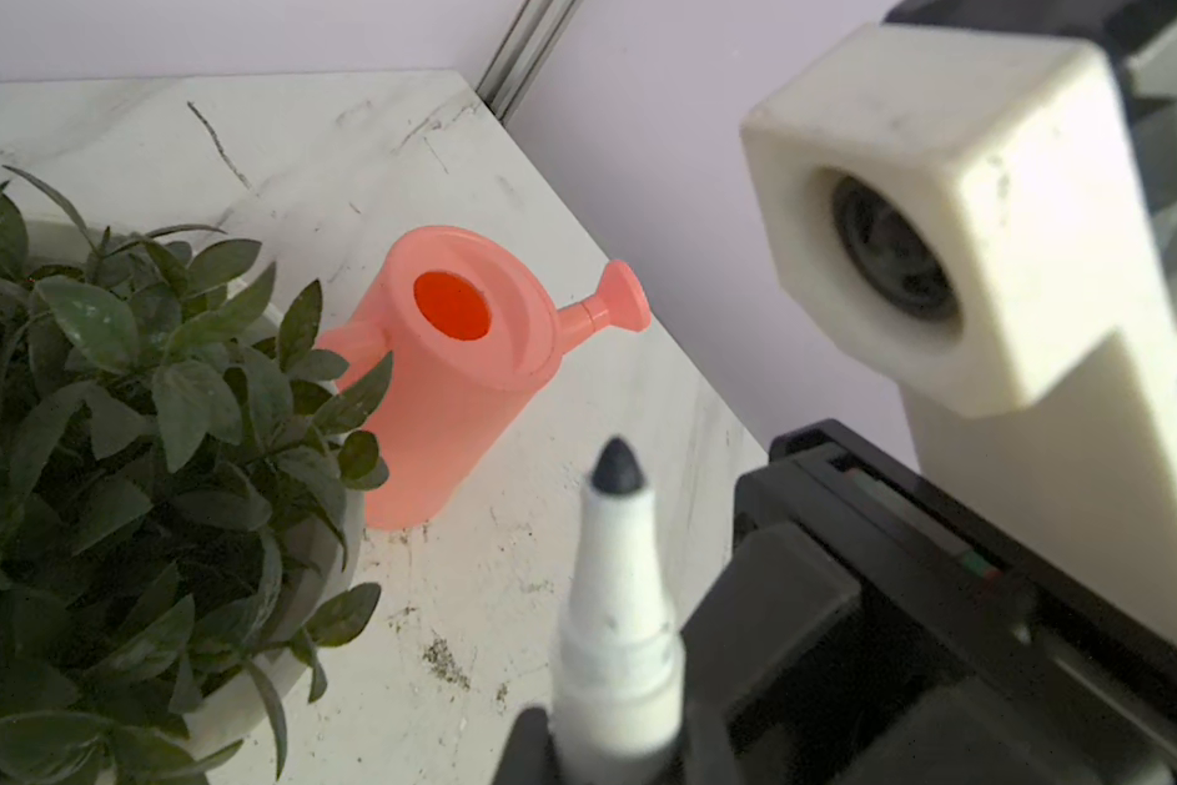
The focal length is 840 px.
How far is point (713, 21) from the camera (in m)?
0.700
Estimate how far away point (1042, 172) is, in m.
0.071
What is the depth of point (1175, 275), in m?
0.086
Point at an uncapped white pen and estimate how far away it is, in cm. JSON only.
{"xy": [622, 619], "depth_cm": 8.0}
